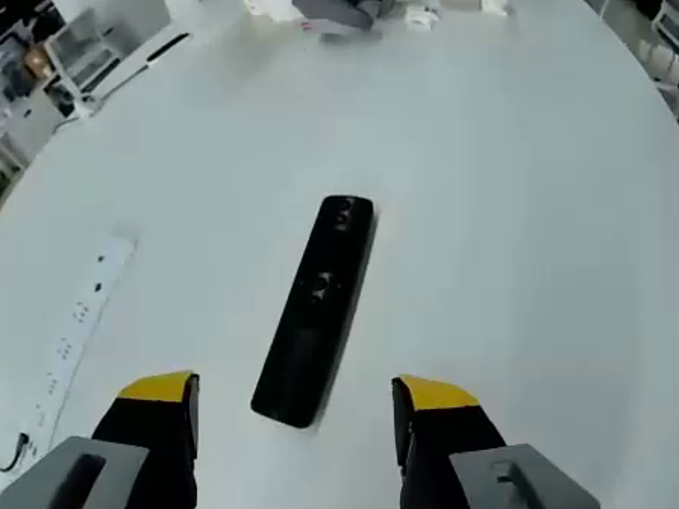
measured depth of the black remote control at pixel (316, 309) (centimeters): 18.5
the black remote control at pixel (316, 309) breadth (centimeters): 4.1
foreground pick, the white worktop at pixel (528, 237) vs the white power strip at pixel (84, 320): white worktop
the black remote control at pixel (316, 309) to the white worktop at pixel (528, 237) dist (centimeters): 14.8
